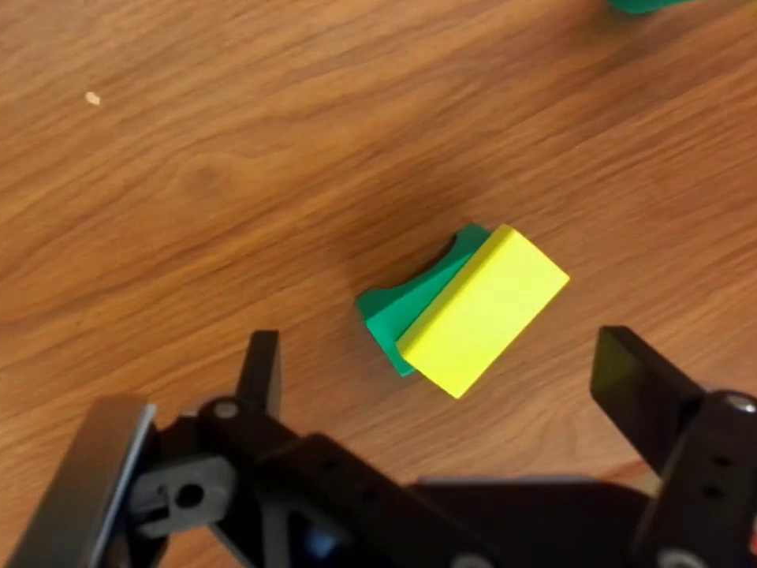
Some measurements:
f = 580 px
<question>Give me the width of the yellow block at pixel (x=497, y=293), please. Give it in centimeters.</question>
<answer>3 centimeters</answer>
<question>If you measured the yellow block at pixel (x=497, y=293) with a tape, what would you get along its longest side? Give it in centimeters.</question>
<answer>6 centimeters</answer>
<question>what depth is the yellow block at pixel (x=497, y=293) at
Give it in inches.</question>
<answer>8 inches</answer>
